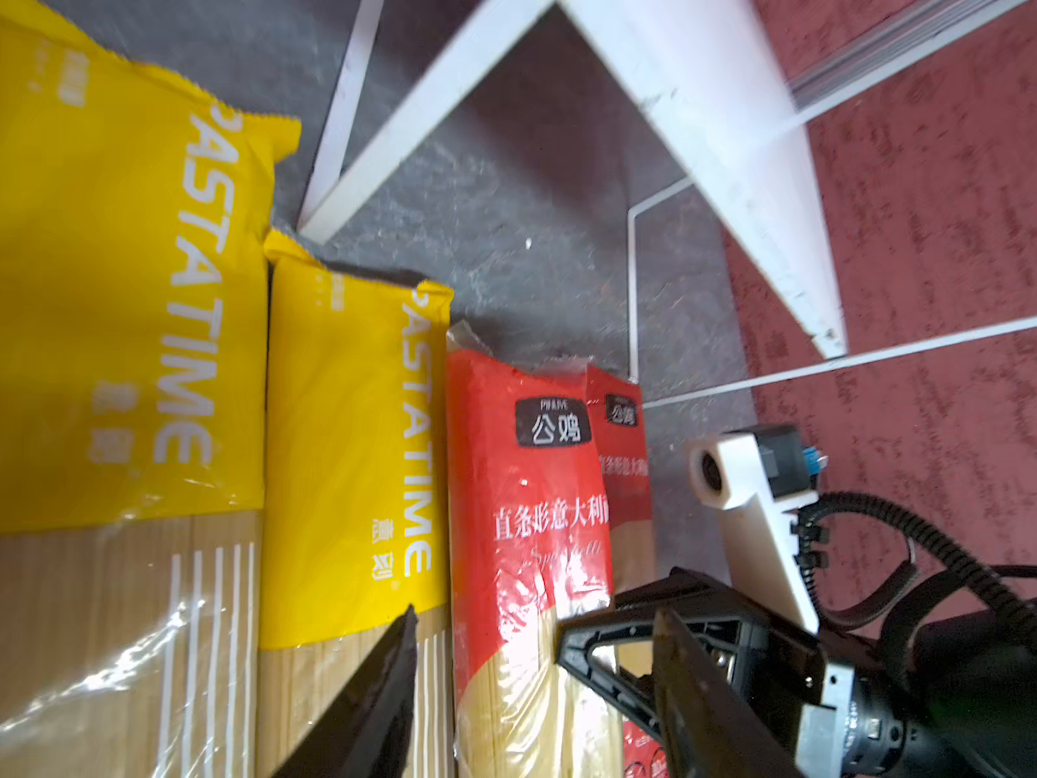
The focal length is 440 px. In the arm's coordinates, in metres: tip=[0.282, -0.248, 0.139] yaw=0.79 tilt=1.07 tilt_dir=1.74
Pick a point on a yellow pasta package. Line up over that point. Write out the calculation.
Yellow pasta package: at (93, 319)
Going straight down, the gripper lands at: (333, 596)
Gap right in the image ≈ -0.084 m
Gap up in the image ≈ 0.076 m
Image right, in the arm's axes = (cos(yaw), sin(yaw)) = (cos(0.79), sin(0.79)) = (0.704, 0.710)
Image up, in the arm's axes = (-sin(yaw), cos(yaw)) = (-0.710, 0.704)
Move = gap right · image right + gap up · image up = -0.084 · (0.704, 0.710) + 0.076 · (-0.710, 0.704) = (-0.113, -0.006) m
Target = tip + move = (0.282, -0.248) + (-0.113, -0.006) = (0.169, -0.254) m
Distance to move = √((-0.113)² + (-0.006)²) = 0.113 m
Lined up already (within 0.02 m)? 0.113 ≥ 0.02, so no
